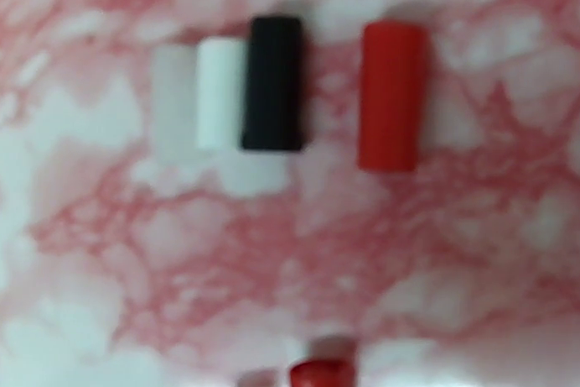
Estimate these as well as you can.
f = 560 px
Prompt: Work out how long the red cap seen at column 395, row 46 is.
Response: approximately 3.8 cm

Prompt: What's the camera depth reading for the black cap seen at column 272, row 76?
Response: approximately 14.5 cm

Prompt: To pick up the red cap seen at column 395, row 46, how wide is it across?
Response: approximately 1.6 cm

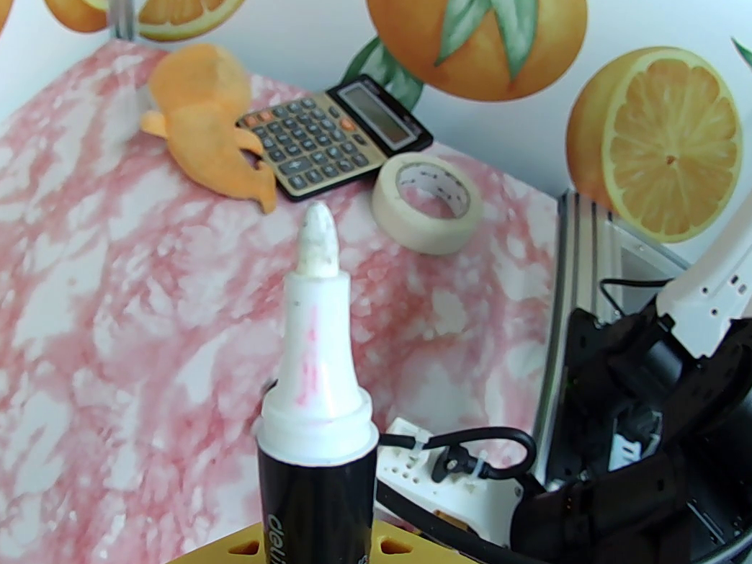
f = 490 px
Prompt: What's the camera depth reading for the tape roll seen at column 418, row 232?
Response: approximately 46.3 cm

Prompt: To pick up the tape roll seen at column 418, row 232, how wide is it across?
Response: approximately 11.1 cm

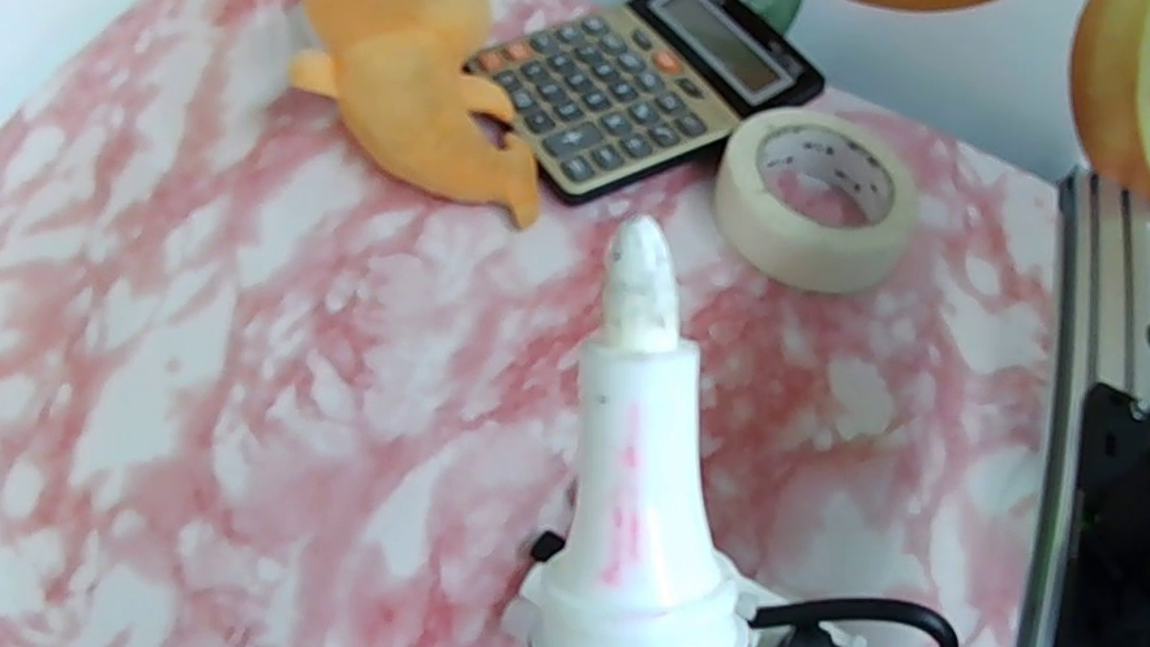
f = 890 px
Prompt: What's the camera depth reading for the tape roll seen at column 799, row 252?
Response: approximately 45.9 cm

